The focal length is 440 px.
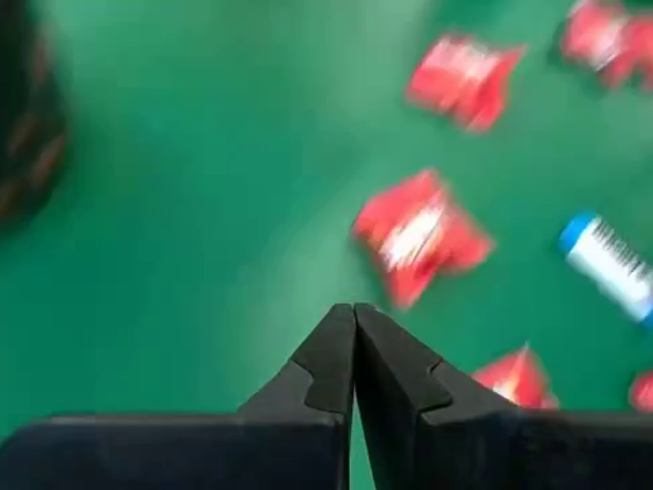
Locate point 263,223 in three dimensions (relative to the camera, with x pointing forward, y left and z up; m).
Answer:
(0.286, 0.041, 0.014)

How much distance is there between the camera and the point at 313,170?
1.007 feet

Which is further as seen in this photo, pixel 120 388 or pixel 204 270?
pixel 204 270

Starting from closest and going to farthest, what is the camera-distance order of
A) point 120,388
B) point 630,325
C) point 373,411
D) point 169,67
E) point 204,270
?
point 373,411
point 120,388
point 204,270
point 169,67
point 630,325

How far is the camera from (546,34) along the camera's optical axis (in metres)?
0.409

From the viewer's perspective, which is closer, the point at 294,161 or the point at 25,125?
the point at 25,125

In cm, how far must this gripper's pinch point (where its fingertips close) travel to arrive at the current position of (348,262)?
18.2

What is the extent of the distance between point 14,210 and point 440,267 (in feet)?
0.824

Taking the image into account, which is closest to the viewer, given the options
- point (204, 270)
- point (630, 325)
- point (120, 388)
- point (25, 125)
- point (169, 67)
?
point (25, 125)

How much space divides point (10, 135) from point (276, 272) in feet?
0.506

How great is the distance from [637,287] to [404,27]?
0.902 ft

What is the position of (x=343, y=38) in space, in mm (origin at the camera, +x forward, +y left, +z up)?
(351, -13, 164)

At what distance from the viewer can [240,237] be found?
0.916 ft

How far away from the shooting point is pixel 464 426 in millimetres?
47

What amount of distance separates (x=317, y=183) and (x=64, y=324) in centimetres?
17.7

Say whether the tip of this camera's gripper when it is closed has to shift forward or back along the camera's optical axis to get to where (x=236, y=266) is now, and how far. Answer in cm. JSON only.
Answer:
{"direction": "forward", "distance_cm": 16.3}

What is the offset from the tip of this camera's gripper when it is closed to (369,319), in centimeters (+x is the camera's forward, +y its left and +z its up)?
(-1.4, -0.2, 0.4)

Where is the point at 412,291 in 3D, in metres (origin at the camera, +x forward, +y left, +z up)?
(0.281, -0.055, -0.030)

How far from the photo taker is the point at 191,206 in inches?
10.94

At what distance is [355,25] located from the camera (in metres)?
0.359

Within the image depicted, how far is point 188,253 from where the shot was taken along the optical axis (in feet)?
0.879

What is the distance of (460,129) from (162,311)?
0.257 meters

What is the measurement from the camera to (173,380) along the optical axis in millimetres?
244

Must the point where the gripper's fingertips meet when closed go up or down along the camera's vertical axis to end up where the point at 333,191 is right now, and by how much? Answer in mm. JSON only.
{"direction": "up", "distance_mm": 57}

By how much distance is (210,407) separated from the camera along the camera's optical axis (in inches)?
9.60

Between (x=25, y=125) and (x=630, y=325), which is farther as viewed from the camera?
(x=630, y=325)

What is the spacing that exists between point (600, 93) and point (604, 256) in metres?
0.163
